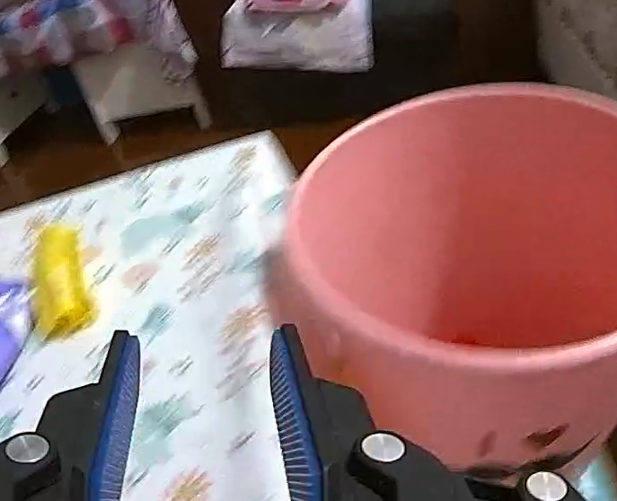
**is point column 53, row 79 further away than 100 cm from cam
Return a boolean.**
true

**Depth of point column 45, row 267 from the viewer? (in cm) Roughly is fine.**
32 cm

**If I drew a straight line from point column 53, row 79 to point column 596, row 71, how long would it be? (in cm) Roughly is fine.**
204 cm

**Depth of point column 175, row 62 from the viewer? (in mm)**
1407 mm

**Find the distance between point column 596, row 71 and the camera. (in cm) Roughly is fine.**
81 cm

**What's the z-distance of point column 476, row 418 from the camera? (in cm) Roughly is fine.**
22 cm

